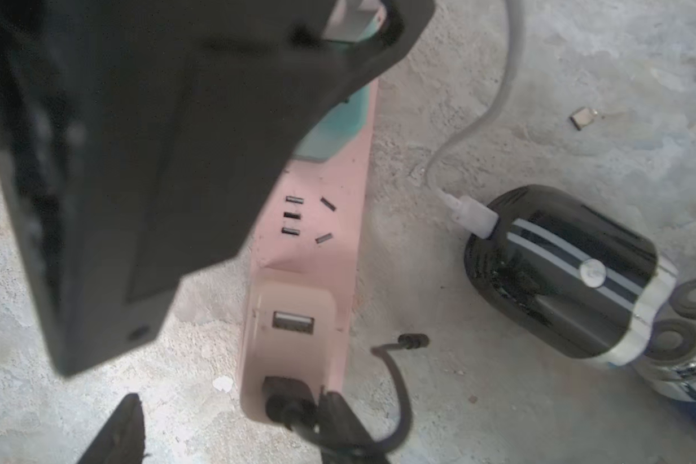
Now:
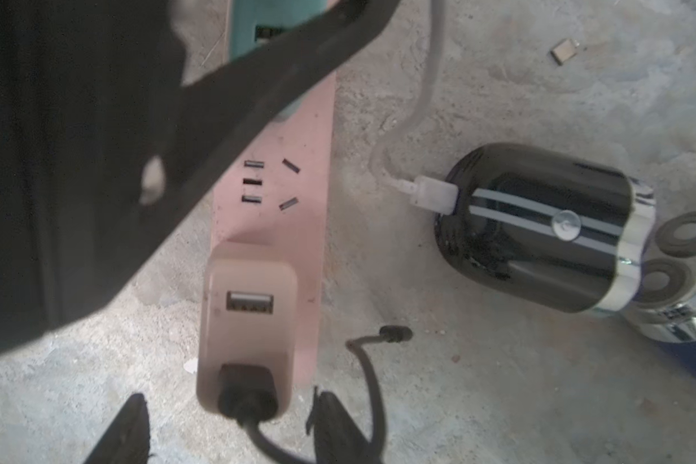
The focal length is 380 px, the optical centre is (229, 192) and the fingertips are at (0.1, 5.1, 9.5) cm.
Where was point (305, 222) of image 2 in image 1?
[338, 257]
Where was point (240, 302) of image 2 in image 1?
[284, 321]
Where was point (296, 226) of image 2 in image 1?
[329, 260]
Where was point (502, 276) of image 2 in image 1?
[527, 310]
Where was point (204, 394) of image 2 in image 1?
[249, 402]
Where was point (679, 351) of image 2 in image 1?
[693, 412]
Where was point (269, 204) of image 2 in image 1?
[306, 237]
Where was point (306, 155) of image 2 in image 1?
[342, 195]
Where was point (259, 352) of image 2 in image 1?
[299, 369]
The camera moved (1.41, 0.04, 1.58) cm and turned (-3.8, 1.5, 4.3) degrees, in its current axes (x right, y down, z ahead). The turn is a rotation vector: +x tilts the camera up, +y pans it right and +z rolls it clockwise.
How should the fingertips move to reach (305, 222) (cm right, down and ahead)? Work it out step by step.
Same point in image 1: (338, 257)
Lens distortion: small
Corrected for the turn = (338, 257) rotated by (3.8, -1.5, -4.3) degrees = (330, 223)
Parallax in x = 330 - 305 = 25 px
Pixels from centre = 330 - 229 = 101 px
Depth = (focal length × move right - pixels from centre × move ahead) / parallax = (380 × 1.41 - 101 × 1.58) / 25 = (535.8 - 159.58) / 25 = 376.22 / 25 = 15.0 cm
Right of the camera = (x - centre x) × depth / focal length = (305 - 229) × 15.0 / 380 = 3.0 cm
Down from the camera = (y - centre y) × depth / focal length = (222 - 192) × 15.0 / 380 = 1.2 cm
Offset = (right, down, depth) - fingertips = (3.0, 1.2, 15.0) - (0.1, 5.1, 9.5) = (2.9, -3.9, 5.5) cm
Between the fingers? no
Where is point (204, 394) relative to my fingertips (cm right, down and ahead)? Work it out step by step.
Same point in image 1: (249, 402)
Lens distortion: small
Corrected for the turn = (249, 402) rotated by (3.8, -1.5, -4.3) degrees = (253, 368)
Parallax in x = 253 - 204 = 49 px
Pixels from centre = 253 - 229 = 24 px
Depth = (focal length × move right - pixels from centre × move ahead) / parallax = (380 × 1.41 - 24 × 1.58) / 49 = (535.8 - 37.92) / 49 = 497.88 / 49 = 10.2 cm
Right of the camera ≈ -0.7 cm
Down from the camera ≈ 5.0 cm
Offset = (right, down, depth) - fingertips = (-0.7, 5.0, 10.2) - (0.1, 5.1, 9.5) = (-0.8, -0.1, 0.7) cm
Between the fingers? maybe
